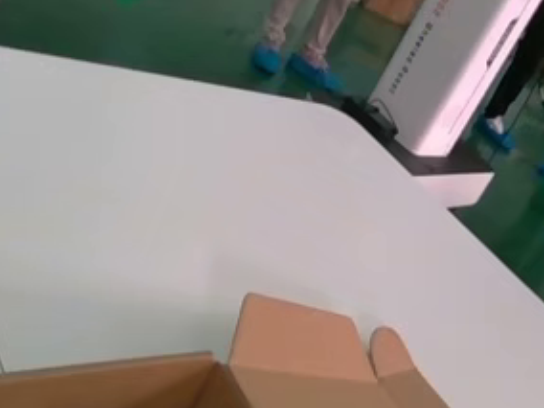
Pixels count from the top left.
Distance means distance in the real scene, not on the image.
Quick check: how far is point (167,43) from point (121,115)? ~2.03 m
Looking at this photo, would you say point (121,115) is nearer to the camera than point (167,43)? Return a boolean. True
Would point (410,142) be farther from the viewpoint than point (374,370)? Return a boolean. True
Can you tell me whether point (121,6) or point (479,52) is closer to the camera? Point (479,52)
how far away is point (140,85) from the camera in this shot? ~0.80 m
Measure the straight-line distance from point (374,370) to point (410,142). ~1.59 m
